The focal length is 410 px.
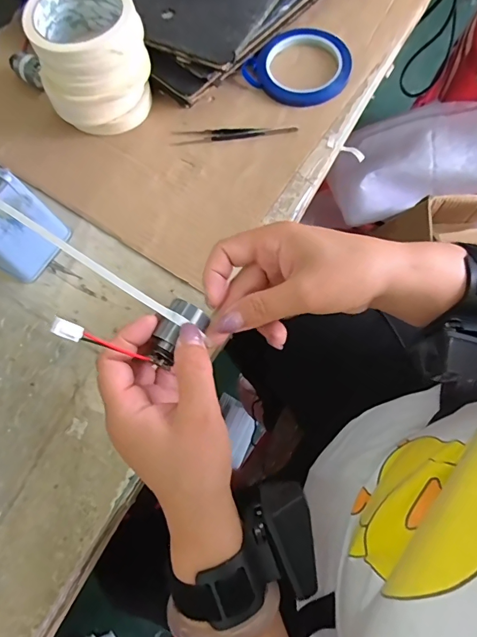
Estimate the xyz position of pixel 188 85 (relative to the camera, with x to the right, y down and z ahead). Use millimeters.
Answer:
(-52, -241, 428)

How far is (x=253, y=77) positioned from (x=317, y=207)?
71.8cm

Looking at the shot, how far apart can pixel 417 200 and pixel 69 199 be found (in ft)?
2.624

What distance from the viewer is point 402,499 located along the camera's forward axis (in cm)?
28.1

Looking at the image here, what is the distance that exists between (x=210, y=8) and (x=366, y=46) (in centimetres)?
17.6

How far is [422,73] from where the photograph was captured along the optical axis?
1.204 metres

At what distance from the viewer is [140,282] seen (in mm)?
397

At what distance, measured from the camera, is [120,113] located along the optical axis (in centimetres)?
42.3

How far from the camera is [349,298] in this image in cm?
25.4

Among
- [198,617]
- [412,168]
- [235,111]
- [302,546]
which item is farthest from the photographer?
[412,168]

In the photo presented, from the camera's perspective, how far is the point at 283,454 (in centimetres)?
57.1

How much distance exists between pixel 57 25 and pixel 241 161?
0.219m

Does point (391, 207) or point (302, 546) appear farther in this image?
point (391, 207)

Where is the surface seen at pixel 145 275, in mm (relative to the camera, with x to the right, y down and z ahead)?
(-92, -42, 398)

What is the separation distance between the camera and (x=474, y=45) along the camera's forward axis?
813 millimetres

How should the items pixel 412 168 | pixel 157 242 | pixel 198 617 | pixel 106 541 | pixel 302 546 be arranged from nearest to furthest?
pixel 198 617 < pixel 302 546 < pixel 106 541 < pixel 157 242 < pixel 412 168

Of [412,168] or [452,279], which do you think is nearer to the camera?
[452,279]

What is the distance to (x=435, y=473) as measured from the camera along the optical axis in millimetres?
275

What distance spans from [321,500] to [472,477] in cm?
17.5

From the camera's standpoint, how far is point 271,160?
1.402 ft

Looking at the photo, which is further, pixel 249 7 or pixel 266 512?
pixel 249 7

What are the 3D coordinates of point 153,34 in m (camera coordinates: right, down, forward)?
(-0.087, -0.288, 0.420)

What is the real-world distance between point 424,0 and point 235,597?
644 mm
